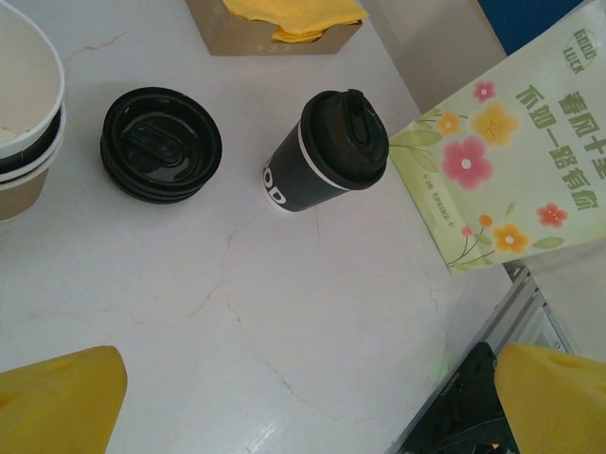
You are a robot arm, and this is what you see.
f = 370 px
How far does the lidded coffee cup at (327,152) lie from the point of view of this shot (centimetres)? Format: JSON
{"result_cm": 29.2}
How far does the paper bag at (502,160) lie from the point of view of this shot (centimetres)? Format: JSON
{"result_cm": 41.8}
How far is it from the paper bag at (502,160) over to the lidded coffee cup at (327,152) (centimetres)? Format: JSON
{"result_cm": 24.2}
